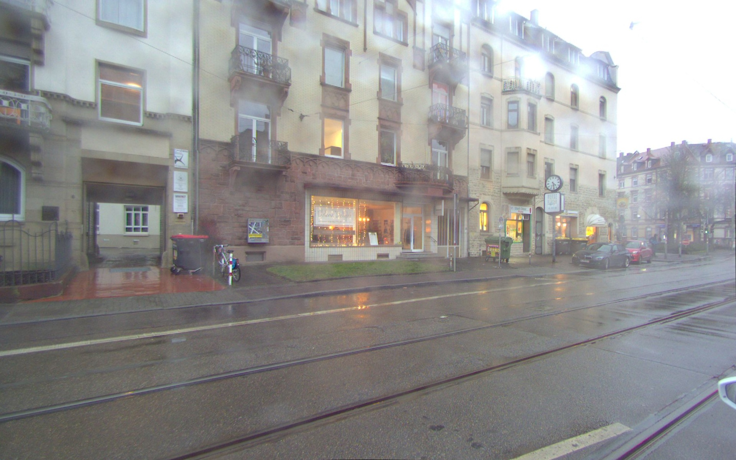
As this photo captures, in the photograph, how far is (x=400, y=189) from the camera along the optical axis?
802 inches

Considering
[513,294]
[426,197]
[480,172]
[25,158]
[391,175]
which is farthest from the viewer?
[480,172]

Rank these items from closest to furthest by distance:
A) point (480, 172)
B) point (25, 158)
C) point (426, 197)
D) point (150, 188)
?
1. point (25, 158)
2. point (150, 188)
3. point (426, 197)
4. point (480, 172)

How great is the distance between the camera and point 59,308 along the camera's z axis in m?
7.54

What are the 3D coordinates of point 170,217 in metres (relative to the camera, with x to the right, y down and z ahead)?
(-7.83, -0.56, 14.76)

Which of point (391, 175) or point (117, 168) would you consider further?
point (391, 175)

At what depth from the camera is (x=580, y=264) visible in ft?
70.6

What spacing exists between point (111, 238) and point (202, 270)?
27.2 metres

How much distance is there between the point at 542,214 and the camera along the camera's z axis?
97.9ft

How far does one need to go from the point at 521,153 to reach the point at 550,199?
16.0 feet

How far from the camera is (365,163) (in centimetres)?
2020

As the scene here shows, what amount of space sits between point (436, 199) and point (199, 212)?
517 inches

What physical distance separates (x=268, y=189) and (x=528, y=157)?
19.2m

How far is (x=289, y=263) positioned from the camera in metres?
14.6

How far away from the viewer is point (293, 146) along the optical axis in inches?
703

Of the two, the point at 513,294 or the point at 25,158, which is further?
the point at 25,158

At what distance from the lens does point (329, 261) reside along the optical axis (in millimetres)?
15961

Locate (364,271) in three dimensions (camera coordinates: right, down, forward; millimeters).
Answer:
(-232, 1332, 13352)

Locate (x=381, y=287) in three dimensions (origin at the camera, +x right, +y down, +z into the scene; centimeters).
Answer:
(33, 159, 1134)

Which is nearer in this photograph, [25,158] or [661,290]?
[661,290]

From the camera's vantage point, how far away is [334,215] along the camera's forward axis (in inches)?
751

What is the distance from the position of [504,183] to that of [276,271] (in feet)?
62.6

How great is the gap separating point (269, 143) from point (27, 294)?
10205 mm
